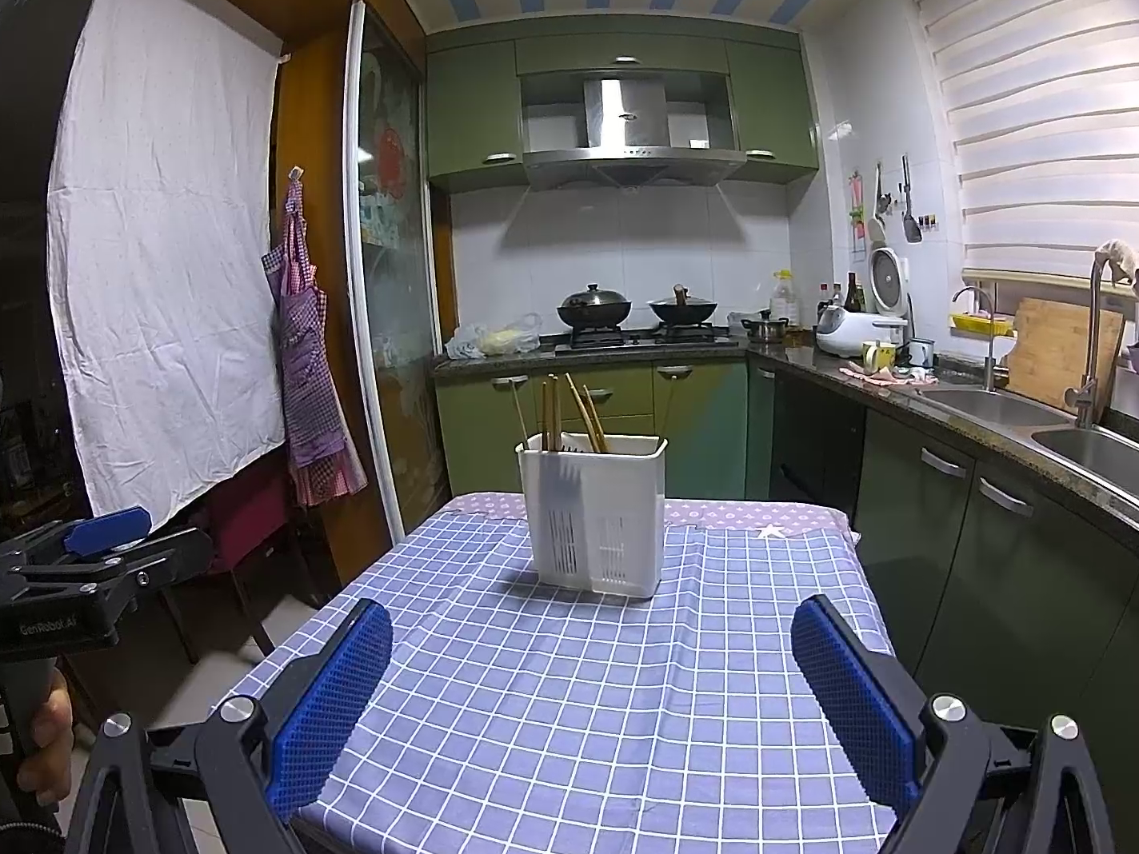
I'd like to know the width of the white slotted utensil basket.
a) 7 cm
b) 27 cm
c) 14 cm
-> c
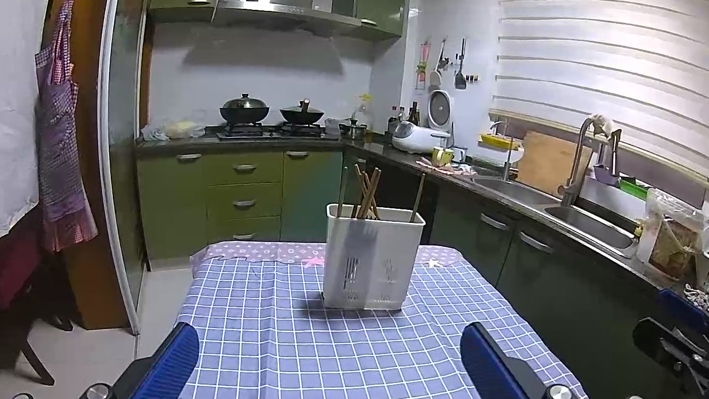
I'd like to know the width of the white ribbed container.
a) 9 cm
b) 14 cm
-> b
